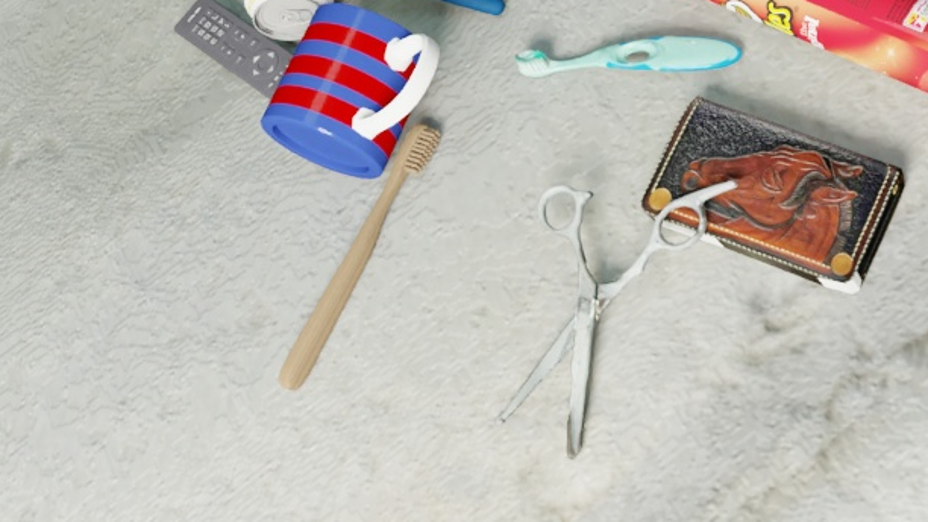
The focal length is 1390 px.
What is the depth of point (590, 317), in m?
0.703
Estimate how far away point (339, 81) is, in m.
0.754
